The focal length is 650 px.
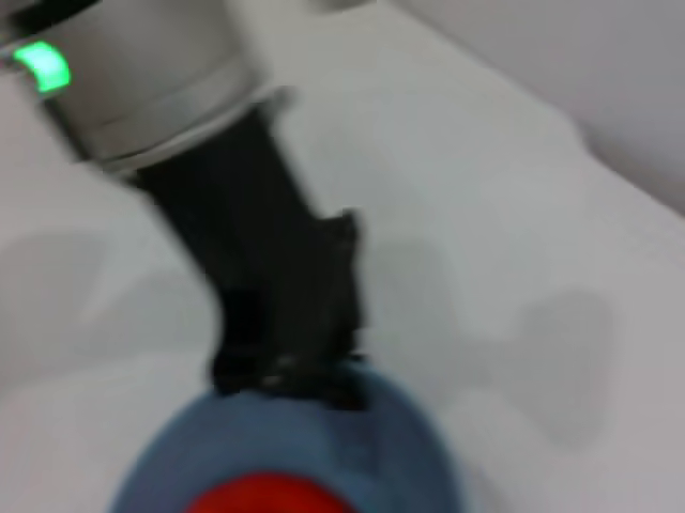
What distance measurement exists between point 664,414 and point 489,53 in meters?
0.347

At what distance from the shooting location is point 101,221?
0.454 meters

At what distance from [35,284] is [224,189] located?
0.854 ft

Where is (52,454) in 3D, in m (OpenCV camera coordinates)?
(-0.155, 0.103, 0.343)

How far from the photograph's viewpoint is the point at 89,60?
189 millimetres

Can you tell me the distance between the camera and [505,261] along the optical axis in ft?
1.341

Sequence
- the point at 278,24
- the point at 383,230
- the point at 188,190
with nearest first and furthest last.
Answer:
the point at 188,190 < the point at 383,230 < the point at 278,24

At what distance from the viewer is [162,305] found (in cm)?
40.3

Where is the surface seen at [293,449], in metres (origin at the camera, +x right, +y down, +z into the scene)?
(-0.027, 0.094, 0.319)

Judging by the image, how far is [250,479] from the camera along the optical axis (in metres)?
0.317

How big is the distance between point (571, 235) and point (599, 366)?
0.097m

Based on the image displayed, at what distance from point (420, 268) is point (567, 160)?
14.6cm

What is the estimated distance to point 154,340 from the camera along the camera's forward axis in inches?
15.20

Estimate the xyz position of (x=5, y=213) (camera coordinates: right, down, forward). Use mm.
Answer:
(-244, -32, 465)

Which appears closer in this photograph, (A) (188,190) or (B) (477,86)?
(A) (188,190)

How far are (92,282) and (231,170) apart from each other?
0.796 feet

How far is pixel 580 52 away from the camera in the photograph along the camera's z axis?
0.498 metres

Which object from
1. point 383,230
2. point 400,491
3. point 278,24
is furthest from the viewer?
point 278,24

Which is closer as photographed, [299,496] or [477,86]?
[299,496]

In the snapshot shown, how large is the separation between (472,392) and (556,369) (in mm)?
49

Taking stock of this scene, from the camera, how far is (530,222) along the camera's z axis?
42.9 centimetres

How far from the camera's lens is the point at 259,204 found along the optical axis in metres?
0.226

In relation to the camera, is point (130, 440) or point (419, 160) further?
point (419, 160)
